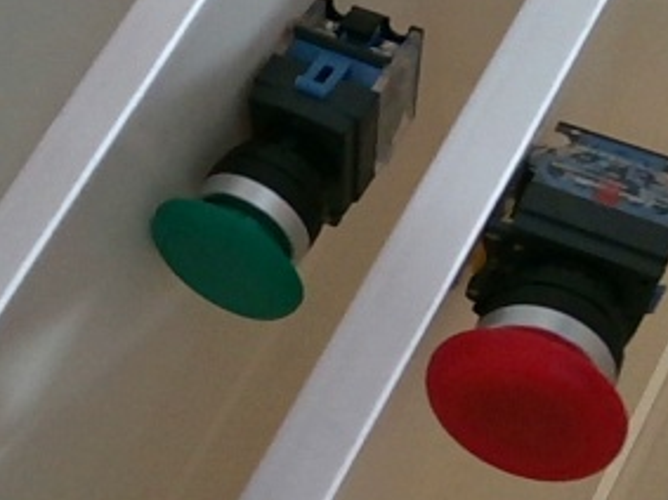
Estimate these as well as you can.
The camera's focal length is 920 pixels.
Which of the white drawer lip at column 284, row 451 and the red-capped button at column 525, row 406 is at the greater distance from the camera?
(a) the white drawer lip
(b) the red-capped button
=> (b) the red-capped button
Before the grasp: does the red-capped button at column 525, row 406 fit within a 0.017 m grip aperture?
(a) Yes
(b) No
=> (b) No
